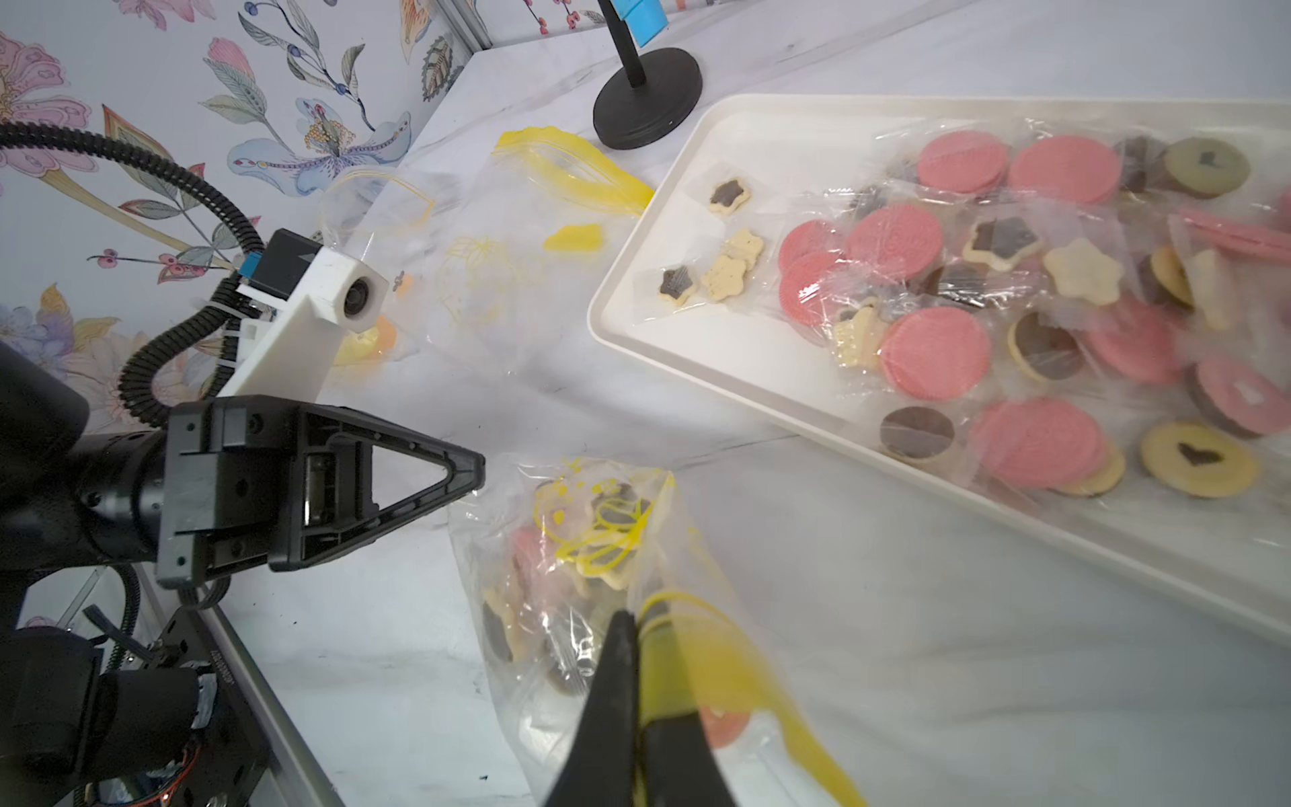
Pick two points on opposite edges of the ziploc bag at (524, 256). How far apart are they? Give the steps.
Physical size ~ 20.9 cm
Endpoints: (460, 361), (593, 147)
Apparent size = sqrt((593 - 460)**2 + (361 - 147)**2) = 252 px
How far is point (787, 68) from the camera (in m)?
0.387
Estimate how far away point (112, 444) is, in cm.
19.8
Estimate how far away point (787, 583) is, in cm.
23.2
